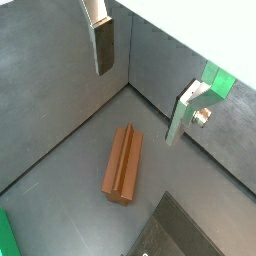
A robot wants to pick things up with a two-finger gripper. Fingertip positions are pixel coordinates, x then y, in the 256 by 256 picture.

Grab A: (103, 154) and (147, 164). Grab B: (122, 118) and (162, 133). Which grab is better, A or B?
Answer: A

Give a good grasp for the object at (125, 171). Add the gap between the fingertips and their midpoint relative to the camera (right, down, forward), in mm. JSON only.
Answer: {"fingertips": [[104, 158], [144, 170]], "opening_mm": 75, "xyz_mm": [-2, 49, 288]}

